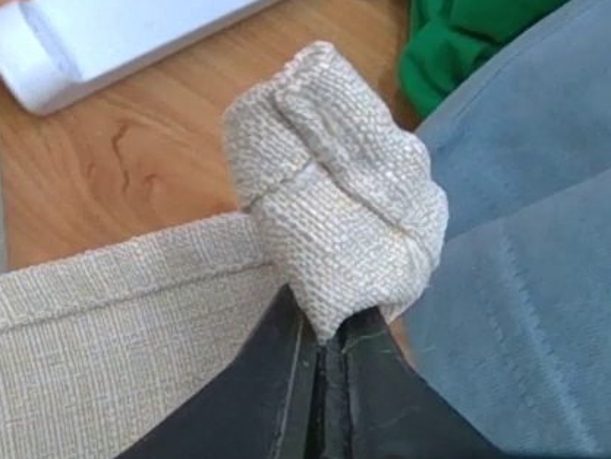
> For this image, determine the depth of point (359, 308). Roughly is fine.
~13 centimetres
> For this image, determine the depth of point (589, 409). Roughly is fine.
~16 centimetres
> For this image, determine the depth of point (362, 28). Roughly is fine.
~39 centimetres
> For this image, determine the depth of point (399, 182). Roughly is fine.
~13 centimetres
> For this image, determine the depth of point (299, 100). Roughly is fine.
~12 centimetres
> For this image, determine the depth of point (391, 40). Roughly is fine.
~40 centimetres
